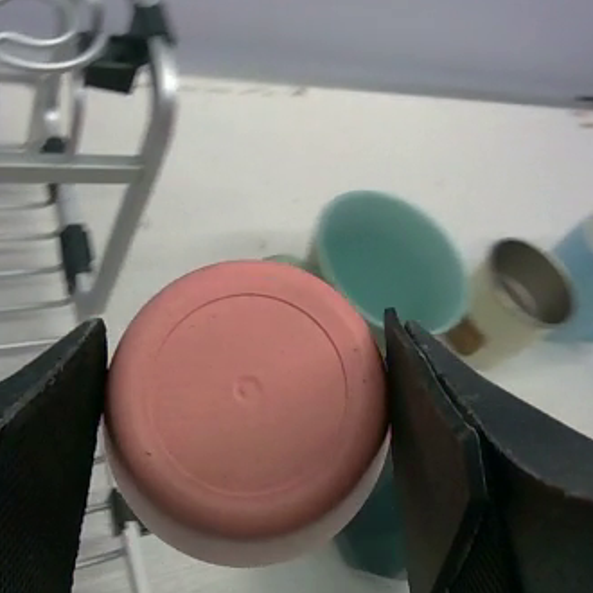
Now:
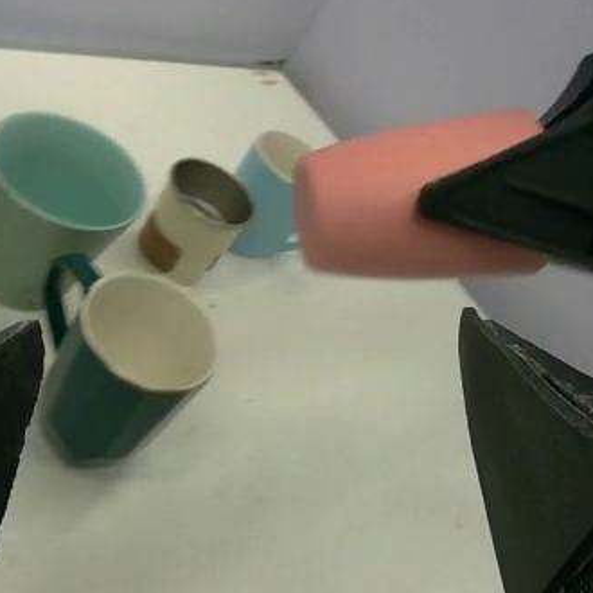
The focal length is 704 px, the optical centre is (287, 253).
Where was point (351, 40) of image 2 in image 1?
out of view
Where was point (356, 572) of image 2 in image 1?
out of view
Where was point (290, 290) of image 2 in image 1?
out of view
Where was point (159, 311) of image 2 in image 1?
hidden
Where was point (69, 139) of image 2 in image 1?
[393, 220]
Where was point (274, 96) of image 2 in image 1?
out of view
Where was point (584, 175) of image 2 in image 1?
out of view
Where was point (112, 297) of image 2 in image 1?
hidden
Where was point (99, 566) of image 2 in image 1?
out of view
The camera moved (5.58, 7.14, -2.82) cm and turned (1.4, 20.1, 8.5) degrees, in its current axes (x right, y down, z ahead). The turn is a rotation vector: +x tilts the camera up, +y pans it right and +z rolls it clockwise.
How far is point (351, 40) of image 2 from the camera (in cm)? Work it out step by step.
Same point in image 1: out of view, so can't triangulate
Depth ~ 98.3 cm
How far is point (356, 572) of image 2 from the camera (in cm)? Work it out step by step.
Same point in image 1: out of view, so can't triangulate
Depth ~ 49.1 cm
